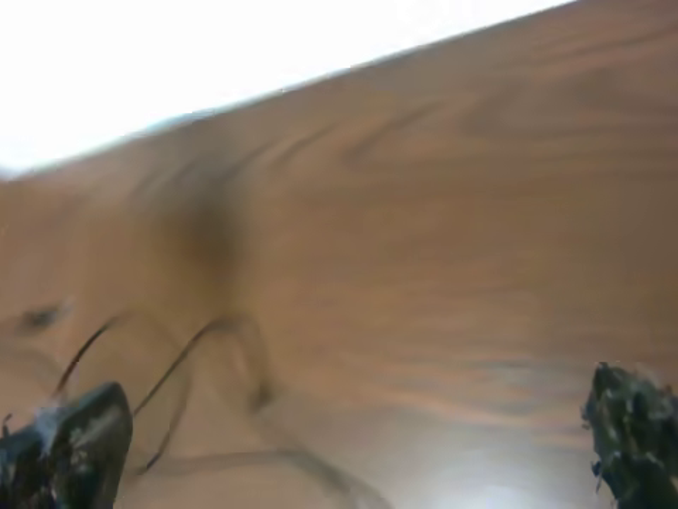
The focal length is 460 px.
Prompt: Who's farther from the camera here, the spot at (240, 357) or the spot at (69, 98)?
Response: spot at (69, 98)

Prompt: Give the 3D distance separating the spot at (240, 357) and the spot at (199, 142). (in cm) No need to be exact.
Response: 31

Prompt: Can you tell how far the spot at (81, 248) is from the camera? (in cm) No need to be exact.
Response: 80

